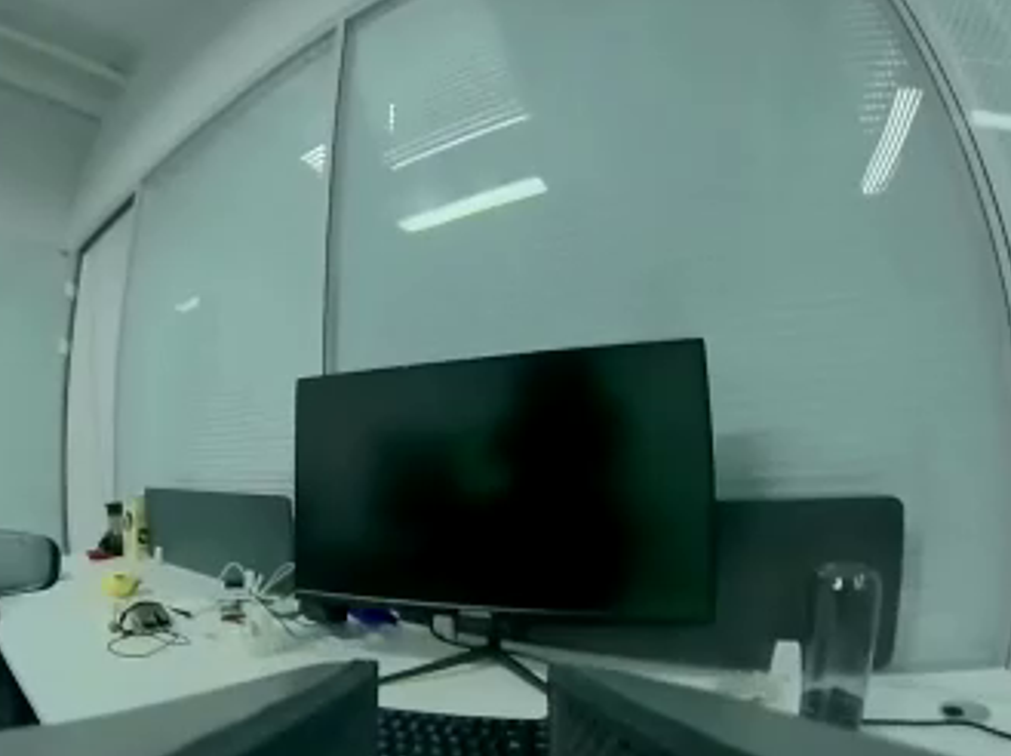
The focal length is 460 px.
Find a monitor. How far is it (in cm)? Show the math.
Location: (530, 480)
Edge pixels: (505, 358), (505, 613)
Size in the image = 613 - 358 = 255 px
True size ≈ 33.9 cm
Distance = focal length · true size / size in the image = 460 · 33.9 / 255 = 61.2 cm
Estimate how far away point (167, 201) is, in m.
1.52
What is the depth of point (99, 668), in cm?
60.3
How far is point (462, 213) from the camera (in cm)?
85.3
